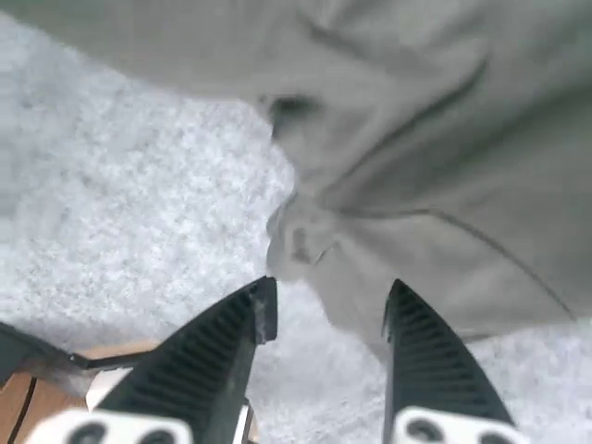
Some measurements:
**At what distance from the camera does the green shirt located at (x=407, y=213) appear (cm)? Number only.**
17.5

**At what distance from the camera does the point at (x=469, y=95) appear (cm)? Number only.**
14.6

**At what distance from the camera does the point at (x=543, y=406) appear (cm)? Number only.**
24.5

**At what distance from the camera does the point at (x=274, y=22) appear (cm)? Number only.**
13.5

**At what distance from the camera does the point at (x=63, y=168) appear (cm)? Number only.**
18.1

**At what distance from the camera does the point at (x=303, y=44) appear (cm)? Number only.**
13.9

